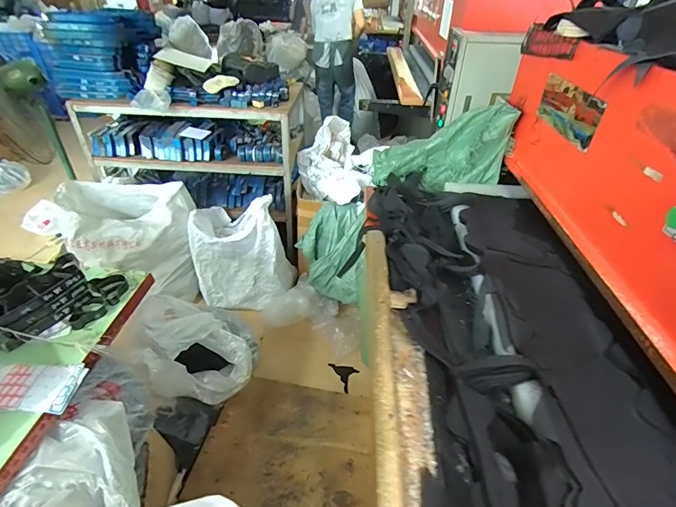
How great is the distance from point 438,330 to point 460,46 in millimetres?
1197

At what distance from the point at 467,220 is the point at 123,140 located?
1.835m

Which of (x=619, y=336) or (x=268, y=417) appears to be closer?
(x=619, y=336)

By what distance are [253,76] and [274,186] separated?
595 millimetres

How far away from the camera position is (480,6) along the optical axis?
163.1 centimetres

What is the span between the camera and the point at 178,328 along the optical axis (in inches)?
52.40

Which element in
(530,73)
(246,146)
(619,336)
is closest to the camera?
(619,336)

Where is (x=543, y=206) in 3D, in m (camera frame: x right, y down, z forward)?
(0.502, -0.114, 0.921)

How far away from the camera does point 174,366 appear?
4.577 feet

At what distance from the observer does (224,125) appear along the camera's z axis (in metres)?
2.131

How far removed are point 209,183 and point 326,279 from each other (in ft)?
3.008

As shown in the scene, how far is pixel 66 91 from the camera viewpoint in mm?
1783

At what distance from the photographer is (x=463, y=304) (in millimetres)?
822

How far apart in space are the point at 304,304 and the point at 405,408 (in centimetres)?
144.4

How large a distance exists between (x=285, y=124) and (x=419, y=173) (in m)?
0.970

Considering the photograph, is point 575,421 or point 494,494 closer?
point 494,494

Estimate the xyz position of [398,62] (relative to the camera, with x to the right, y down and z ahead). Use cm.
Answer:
(39.0, -122.3, 242.4)

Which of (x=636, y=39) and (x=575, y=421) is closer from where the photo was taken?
(x=575, y=421)

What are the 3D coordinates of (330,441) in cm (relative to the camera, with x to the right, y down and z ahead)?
(-2.8, 70.4, 141.2)

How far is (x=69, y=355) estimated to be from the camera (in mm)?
944

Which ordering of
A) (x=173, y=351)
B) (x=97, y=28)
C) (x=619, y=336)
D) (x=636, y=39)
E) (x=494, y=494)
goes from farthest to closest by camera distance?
(x=97, y=28)
(x=173, y=351)
(x=636, y=39)
(x=619, y=336)
(x=494, y=494)

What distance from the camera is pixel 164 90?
1.806 meters

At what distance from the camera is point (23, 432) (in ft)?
2.608
